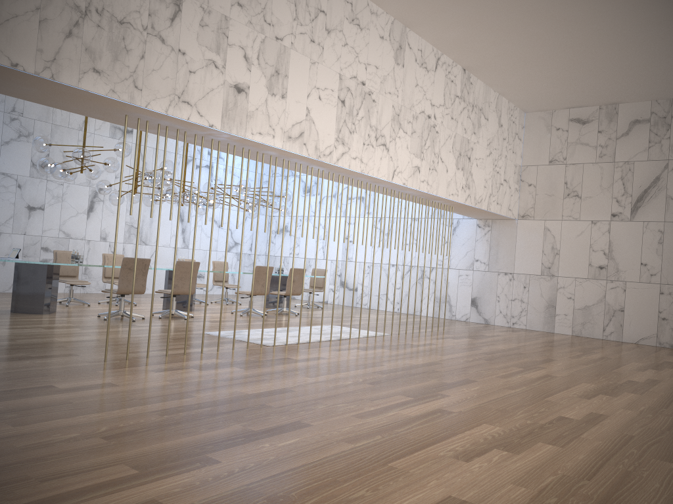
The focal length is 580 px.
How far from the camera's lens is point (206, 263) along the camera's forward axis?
16.5 meters

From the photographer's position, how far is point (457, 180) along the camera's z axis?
10953 millimetres

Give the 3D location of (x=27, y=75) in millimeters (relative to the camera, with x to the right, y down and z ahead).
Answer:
(-2558, -1468, 4831)

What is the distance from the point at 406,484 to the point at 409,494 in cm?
13

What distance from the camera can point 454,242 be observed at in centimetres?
1444

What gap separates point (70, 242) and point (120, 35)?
9116mm

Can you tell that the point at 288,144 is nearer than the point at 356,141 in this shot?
Yes

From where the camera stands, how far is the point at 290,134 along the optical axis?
23.9ft

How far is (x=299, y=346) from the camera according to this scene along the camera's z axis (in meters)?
7.77

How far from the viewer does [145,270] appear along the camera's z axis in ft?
30.6

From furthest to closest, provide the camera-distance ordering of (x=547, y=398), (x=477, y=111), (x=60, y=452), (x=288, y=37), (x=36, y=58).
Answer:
(x=477, y=111)
(x=288, y=37)
(x=547, y=398)
(x=36, y=58)
(x=60, y=452)

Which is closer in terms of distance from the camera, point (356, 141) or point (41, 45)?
point (41, 45)

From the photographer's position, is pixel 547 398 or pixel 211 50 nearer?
pixel 547 398

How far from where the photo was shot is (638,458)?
3880mm

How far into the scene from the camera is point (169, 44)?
5.81 m

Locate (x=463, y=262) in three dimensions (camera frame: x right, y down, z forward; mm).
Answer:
(3097, 249, 14268)

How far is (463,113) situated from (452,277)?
471cm

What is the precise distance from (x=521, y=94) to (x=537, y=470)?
33.6 ft

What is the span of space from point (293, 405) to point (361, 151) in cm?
477

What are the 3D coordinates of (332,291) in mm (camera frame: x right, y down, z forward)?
(-122, 1118, 16665)

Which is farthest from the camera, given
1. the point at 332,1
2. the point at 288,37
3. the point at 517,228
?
the point at 517,228

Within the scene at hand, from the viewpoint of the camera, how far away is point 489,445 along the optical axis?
3898mm

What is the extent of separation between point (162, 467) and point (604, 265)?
37.3 ft
